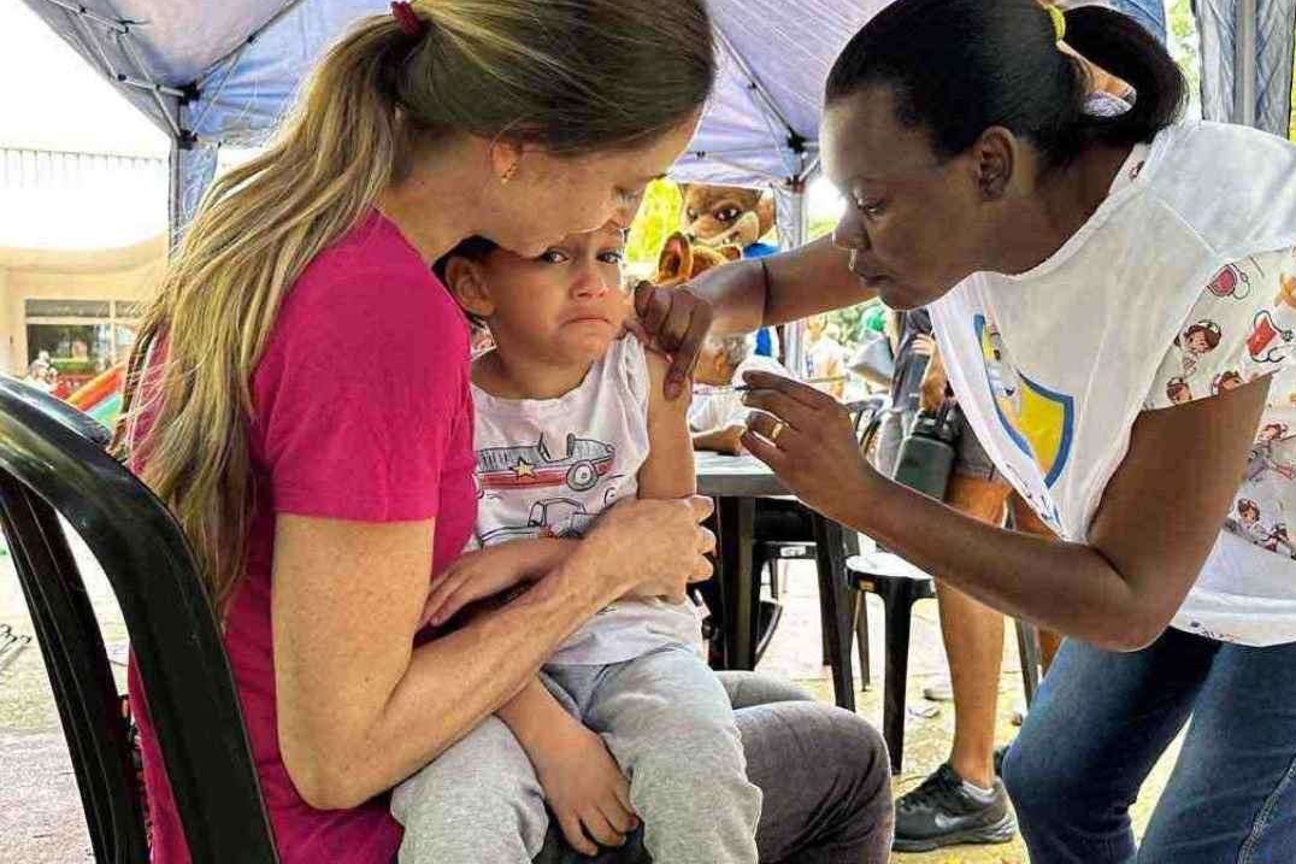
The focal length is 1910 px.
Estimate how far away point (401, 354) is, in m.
2.03
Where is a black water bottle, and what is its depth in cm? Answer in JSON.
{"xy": [930, 451], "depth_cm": 400.2}
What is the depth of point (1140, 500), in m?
2.33
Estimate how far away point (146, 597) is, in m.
1.85
